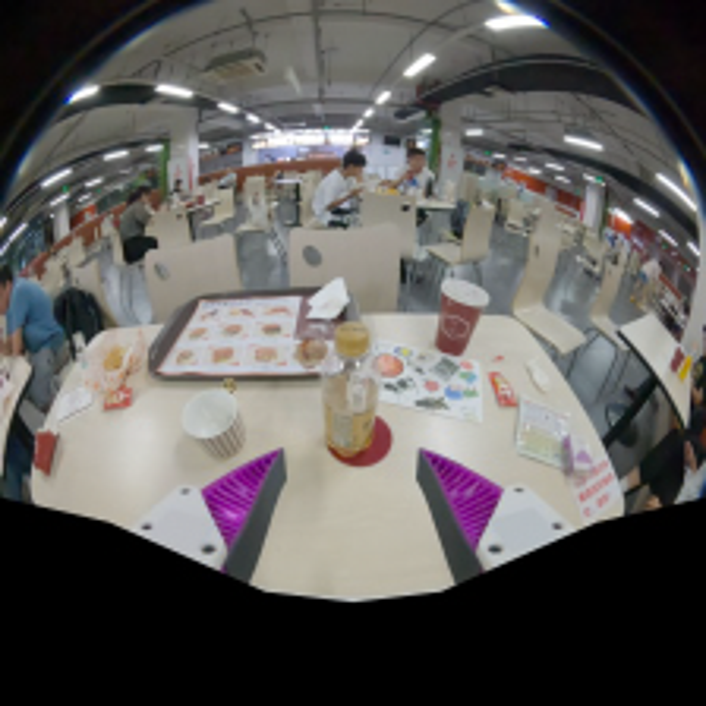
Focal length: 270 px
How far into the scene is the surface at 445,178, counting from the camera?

Roughly 5.107 meters.

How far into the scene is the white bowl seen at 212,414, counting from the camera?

Roughly 0.351 meters.

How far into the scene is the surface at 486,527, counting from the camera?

Roughly 0.068 meters.

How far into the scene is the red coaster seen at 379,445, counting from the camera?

Roughly 0.348 meters.

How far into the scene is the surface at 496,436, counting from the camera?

Roughly 0.356 meters.

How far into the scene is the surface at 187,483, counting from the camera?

Roughly 0.278 meters.

